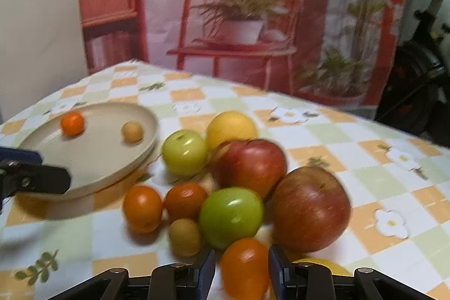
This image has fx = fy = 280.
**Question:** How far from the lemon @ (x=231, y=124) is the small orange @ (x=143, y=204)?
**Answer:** 11.6 cm.

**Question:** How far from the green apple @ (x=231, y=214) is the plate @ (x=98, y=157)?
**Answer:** 19.4 cm.

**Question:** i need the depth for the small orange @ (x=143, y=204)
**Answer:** 20.4 cm.

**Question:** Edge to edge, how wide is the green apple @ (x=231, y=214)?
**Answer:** 4.8 cm.

